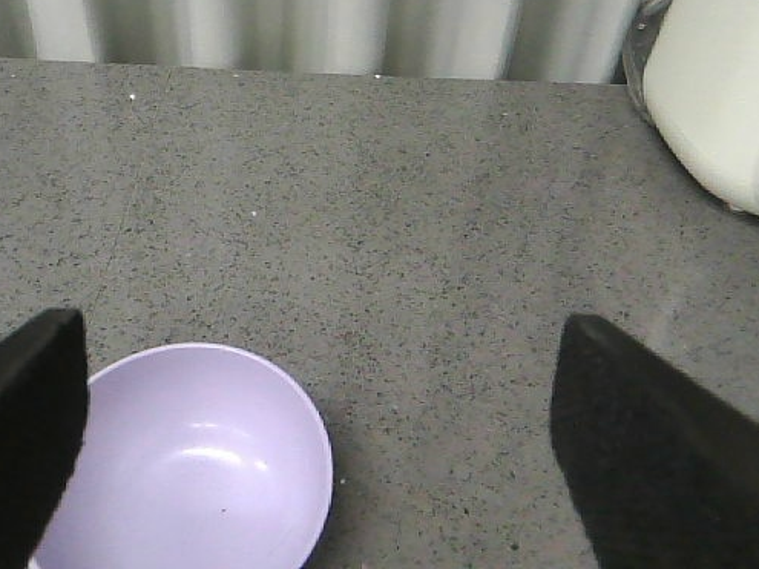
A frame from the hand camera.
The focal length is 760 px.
Operator: What's the approach-axis offset to the bowl seen at x=203, y=465 from the fingertips? A rough figure will do.
Robot: The bowl seen at x=203, y=465: 8in.
Operator: how far is the bowl seen at x=203, y=465 off the gripper centerline, left or right? A rough figure will do.
Robot: Close to 2in left.
Operator: Based on the hand-eye camera, up or down to aim at the bowl seen at x=203, y=465?
Robot: Move the hand down.
